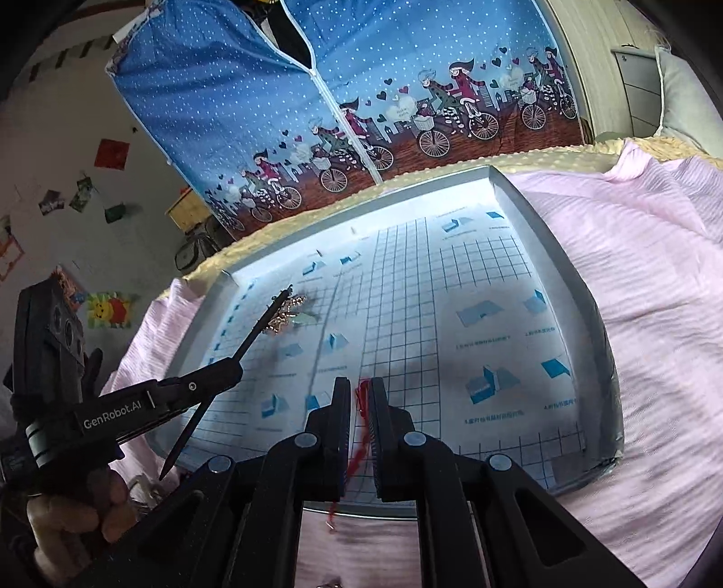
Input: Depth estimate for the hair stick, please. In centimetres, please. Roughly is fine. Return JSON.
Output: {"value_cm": 25}
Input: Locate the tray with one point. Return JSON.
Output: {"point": [583, 290]}
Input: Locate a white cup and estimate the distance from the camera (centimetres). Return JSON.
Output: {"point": null, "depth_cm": null}
